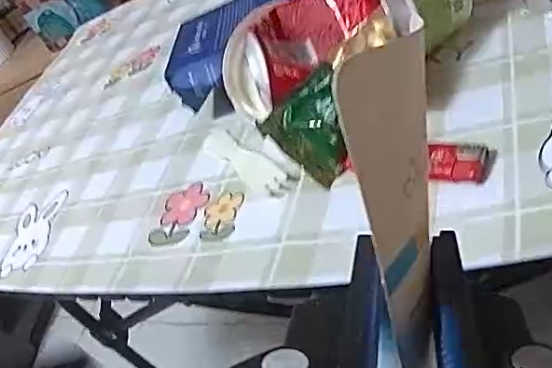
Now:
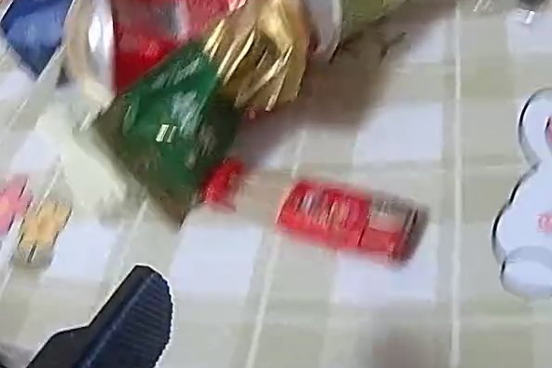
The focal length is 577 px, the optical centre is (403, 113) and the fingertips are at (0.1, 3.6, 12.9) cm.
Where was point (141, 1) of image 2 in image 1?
[280, 42]
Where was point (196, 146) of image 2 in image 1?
[336, 130]
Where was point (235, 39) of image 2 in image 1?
[353, 58]
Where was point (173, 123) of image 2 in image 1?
[319, 117]
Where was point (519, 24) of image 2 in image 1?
out of view
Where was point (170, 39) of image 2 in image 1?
[306, 65]
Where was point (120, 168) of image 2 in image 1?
[282, 156]
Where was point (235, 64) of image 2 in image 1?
[355, 74]
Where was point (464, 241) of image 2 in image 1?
[521, 164]
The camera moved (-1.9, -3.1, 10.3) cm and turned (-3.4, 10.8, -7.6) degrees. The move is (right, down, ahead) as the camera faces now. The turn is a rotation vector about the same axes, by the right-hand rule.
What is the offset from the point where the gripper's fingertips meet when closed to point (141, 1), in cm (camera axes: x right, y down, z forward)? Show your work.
Match in image 1: (280, 42)
Lens distortion: too large to triangulate
Estimated depth ≈ 23.8 cm
Right of the camera ≈ -11.9 cm
Down from the camera ≈ -5.1 cm
From the fingertips = (right, down, depth) - fingertips = (-11.9, -5.1, 23.8) - (0.1, 3.6, 12.9) = (-12.0, -8.7, 10.9) cm
Between the fingers? no
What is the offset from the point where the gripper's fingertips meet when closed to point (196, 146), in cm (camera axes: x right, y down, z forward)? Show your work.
Match in image 1: (336, 130)
Lens distortion: small
With the camera's turn undone = (336, 130) rotated by (3.4, -10.8, 7.6) degrees = (223, 79)
Parallax in y = 79 - 146 = -67 px
Pixels from centre = 79 - 113 = -34 px
Depth = (focal length * move down - pixels from centre * move ahead) / parallax = (577 * (-3.1) - (-34) * 10.3) / (-67) = (-1788.7 - (-350.2)) / (-67) = -1438.5 / (-67) = 21.5 cm
Right of the camera ≈ -8.1 cm
Down from the camera ≈ 1.3 cm
From the fingertips = (right, down, depth) - fingertips = (-8.1, 1.3, 21.5) - (0.1, 3.6, 12.9) = (-8.2, -2.3, 8.6) cm
Between the fingers? no
